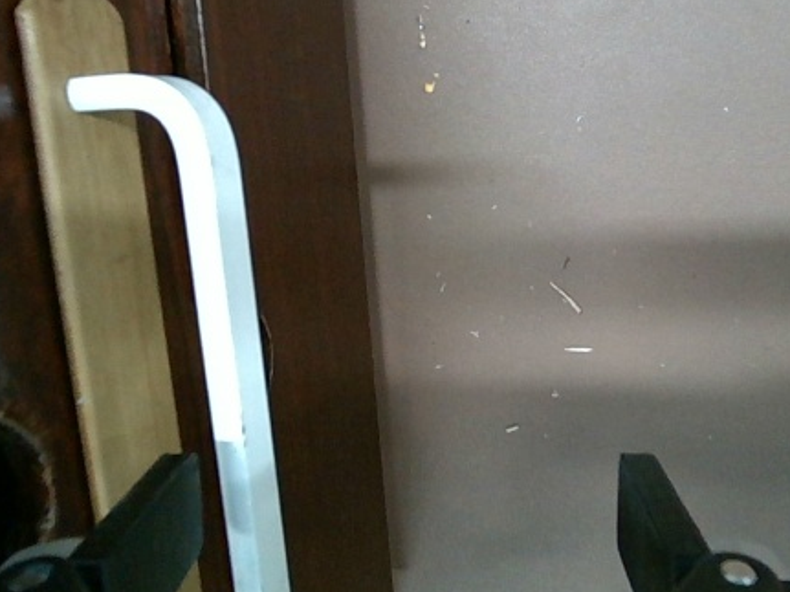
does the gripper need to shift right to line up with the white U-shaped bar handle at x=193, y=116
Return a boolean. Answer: False
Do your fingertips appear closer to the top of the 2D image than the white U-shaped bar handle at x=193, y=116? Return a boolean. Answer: False
